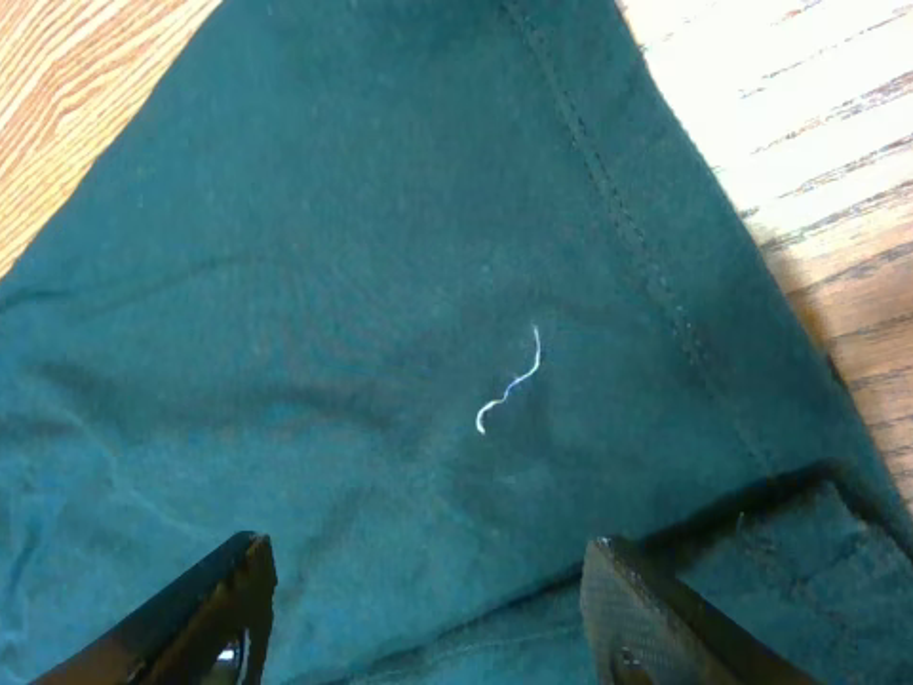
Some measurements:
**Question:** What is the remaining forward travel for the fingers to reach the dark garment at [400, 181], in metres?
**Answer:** About 0.097 metres, forward only.

